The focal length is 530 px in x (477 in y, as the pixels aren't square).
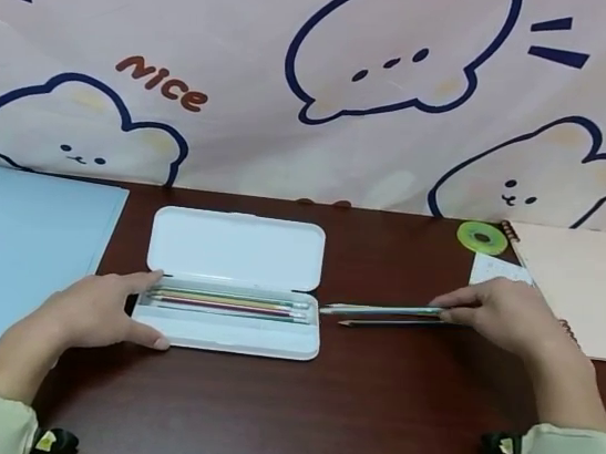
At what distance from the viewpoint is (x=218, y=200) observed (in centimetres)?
76.5

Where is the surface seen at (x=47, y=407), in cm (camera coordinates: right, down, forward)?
(-23.6, 18.5, 46.7)

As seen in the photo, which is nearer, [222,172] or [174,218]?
[174,218]

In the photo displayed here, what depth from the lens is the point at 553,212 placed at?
813mm

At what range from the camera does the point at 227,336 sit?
0.55 metres

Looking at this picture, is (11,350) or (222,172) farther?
(222,172)

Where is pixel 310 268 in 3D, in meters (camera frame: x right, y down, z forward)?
(0.008, 0.053, 0.620)

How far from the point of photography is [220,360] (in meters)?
0.55

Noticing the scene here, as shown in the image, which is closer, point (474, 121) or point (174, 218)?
point (174, 218)

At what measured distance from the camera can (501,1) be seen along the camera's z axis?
610mm

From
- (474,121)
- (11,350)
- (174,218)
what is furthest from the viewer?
(474,121)

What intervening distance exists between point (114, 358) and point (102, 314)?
3.33 inches

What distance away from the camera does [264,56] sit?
55.6 centimetres

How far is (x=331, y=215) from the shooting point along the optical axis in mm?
799

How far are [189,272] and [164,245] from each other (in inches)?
1.79

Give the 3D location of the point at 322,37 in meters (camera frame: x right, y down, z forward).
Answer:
(0.020, -0.223, 0.563)

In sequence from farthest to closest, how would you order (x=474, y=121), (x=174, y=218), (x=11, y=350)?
(x=474, y=121) → (x=174, y=218) → (x=11, y=350)

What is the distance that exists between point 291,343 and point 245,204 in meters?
0.28

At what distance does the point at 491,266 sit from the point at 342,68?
0.36 m

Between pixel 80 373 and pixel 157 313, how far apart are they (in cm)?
9.9

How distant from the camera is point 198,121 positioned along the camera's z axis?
626 millimetres

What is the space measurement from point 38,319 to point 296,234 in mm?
304

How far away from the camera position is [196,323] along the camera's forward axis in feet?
1.82
